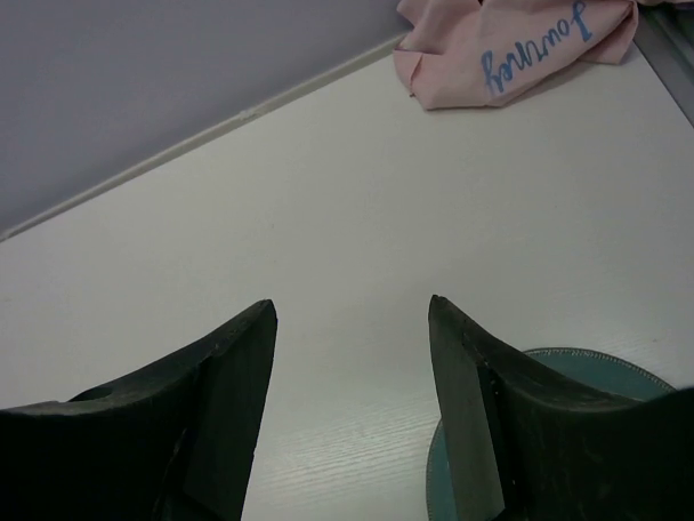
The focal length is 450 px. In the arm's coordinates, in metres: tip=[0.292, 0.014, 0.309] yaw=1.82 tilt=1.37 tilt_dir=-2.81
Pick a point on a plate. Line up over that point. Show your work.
Plate: pixel (594, 367)
Where the gripper would land: (496, 415)
Offset right in the image ≈ 0.082 m
Offset up in the image ≈ 0.029 m
Image right, in the arm's axes = (cos(yaw), sin(yaw)) = (cos(1.82), sin(1.82)) = (-0.247, 0.969)
Image up, in the arm's axes = (-sin(yaw), cos(yaw)) = (-0.969, -0.247)
Move = offset right × image right + offset up × image up = 0.082 × (-0.247, 0.969) + 0.029 × (-0.969, -0.247) = (-0.048, 0.072) m
New position = tip + move = (0.292, 0.014) + (-0.048, 0.072) = (0.244, 0.086) m
Length of the move = √((-0.048)² + 0.072²) = 0.087 m
Already lined up (within 0.02 m)? 0.087 ≥ 0.02, so no
